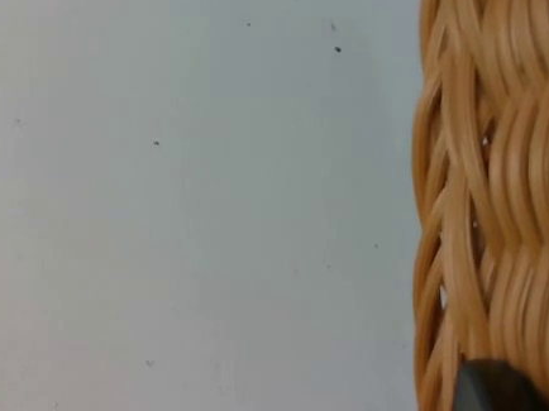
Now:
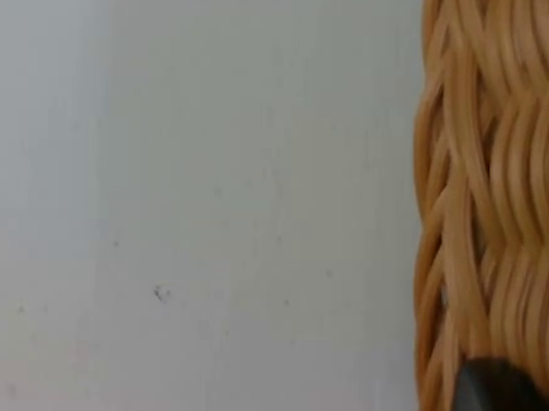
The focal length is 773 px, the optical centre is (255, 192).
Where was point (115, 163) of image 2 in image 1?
[127, 298]
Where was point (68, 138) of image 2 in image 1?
[104, 288]
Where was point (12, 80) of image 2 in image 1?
[78, 263]
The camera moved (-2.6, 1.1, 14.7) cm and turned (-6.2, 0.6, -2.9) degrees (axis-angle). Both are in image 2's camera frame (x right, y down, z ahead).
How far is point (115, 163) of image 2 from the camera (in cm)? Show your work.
Match in image 1: (127, 298)
Lens distortion: small
Corrected for the turn = (127, 298) rotated by (6.2, -0.6, 2.9) degrees = (117, 207)
Parallax in y = 207 - 163 = 44 px
Pixels from centre = 207 - 192 = 15 px
Depth = (focal length · move down - pixels from centre · move ahead) / parallax = (773 · 1.1 - 15 · 14.7) / 44 = (850.3 - 220.5) / 44 = 629.8 / 44 = 14.3 cm
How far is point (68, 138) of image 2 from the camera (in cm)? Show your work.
Match in image 1: (104, 288)
Lens distortion: small
Corrected for the turn = (104, 288) rotated by (6.2, -0.6, 2.9) degrees = (94, 196)
Parallax in y = 196 - 138 = 58 px
Pixels from centre = 196 - 192 = 4 px
Depth = (focal length · move down - pixels from centre · move ahead) / parallax = (773 · 1.1 - 4 · 14.7) / 58 = (850.3 - 58.8) / 58 = 791.5 / 58 = 13.6 cm
